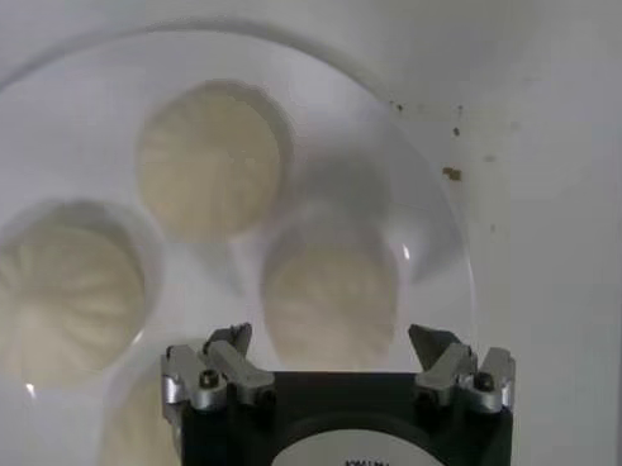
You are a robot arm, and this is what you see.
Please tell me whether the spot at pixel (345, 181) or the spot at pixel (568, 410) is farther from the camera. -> spot at pixel (568, 410)
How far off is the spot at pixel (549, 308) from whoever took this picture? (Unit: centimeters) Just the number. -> 30
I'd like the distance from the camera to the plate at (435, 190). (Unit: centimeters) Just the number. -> 26
